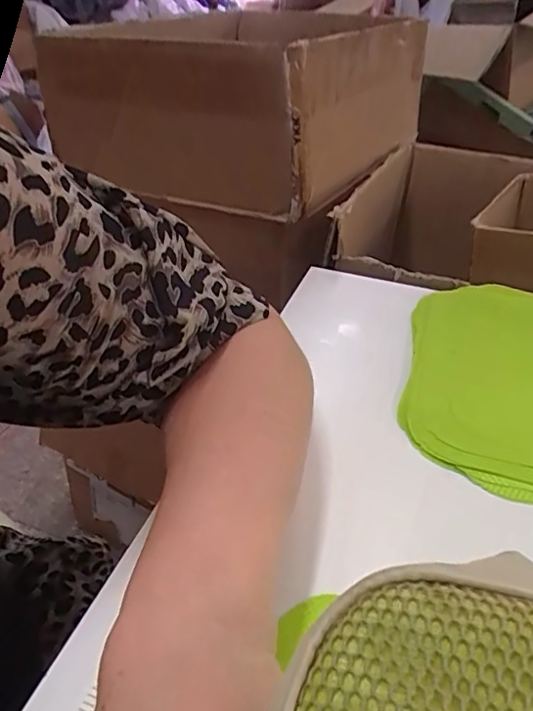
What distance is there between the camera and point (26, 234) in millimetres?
242

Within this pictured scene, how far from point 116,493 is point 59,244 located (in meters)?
0.880

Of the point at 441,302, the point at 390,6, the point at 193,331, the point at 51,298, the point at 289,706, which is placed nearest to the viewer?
the point at 289,706

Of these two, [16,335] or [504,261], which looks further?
[504,261]

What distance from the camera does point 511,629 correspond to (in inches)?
5.36

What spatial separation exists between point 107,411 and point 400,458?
26.8cm

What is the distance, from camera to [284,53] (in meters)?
0.564

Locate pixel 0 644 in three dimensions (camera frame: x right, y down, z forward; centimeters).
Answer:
(-18.1, 19.7, 37.9)

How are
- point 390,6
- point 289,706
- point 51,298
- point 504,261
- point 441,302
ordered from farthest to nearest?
point 390,6 > point 504,261 > point 441,302 > point 51,298 > point 289,706

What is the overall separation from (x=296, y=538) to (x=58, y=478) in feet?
3.775

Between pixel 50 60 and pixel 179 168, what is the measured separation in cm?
22.3

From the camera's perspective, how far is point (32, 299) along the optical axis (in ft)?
0.826

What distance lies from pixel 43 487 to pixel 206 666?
1.239 meters

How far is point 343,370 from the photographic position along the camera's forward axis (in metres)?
0.507

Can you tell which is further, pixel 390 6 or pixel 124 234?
pixel 390 6

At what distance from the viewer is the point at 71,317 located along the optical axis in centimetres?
26.5

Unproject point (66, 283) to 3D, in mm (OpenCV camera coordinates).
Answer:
(-92, -33, 256)

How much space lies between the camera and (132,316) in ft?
0.933

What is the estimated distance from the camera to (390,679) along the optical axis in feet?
0.429

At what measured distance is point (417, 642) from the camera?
135 millimetres

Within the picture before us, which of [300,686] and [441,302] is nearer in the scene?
[300,686]

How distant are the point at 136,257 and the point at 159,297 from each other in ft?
0.077

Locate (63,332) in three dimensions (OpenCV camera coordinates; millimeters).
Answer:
(-97, -11, 267)
